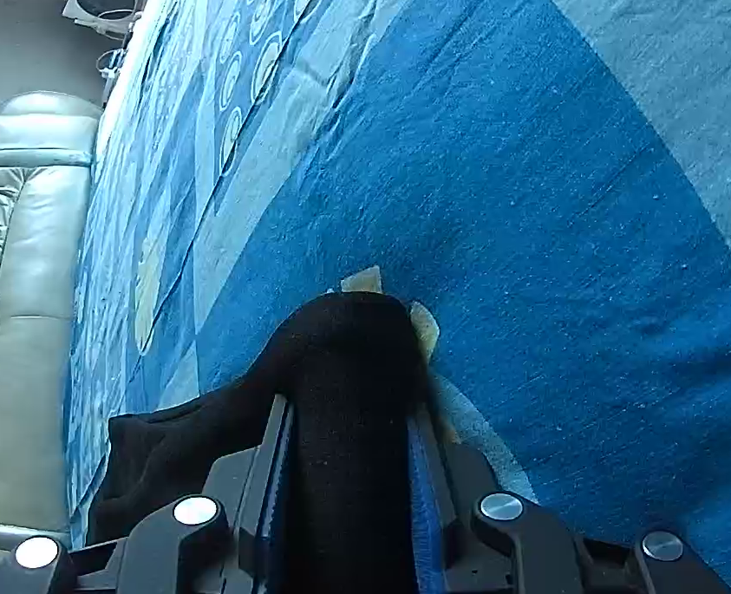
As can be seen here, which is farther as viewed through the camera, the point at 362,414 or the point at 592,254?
the point at 362,414

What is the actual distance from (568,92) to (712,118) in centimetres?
2.8

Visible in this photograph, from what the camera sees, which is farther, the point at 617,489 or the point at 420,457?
the point at 420,457

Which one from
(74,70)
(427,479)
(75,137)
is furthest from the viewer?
(74,70)

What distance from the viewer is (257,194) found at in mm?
201

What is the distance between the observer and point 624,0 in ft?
0.227

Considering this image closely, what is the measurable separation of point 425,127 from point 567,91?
1.57 inches

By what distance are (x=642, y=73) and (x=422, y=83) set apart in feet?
0.195

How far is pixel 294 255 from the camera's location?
165 mm

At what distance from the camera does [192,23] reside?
0.460m

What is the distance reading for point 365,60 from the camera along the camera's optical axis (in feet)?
0.464

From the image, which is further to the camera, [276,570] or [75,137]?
[75,137]

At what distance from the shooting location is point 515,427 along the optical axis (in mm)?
83

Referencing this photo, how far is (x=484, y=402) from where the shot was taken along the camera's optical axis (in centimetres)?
9.0

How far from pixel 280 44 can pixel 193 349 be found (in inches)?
6.03

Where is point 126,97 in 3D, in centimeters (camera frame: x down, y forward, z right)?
(-48.2, 113.2, -58.2)

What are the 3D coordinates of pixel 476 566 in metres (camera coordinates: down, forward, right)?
(0.039, 0.069, 0.016)

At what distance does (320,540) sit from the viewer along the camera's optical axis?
90mm

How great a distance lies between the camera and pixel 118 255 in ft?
2.198

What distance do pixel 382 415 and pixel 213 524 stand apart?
0.040m

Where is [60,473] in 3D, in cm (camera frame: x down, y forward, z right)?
(45.5, 112.8, -76.5)

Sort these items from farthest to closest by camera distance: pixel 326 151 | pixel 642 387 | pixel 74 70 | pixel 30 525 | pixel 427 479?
pixel 74 70 → pixel 30 525 → pixel 326 151 → pixel 427 479 → pixel 642 387
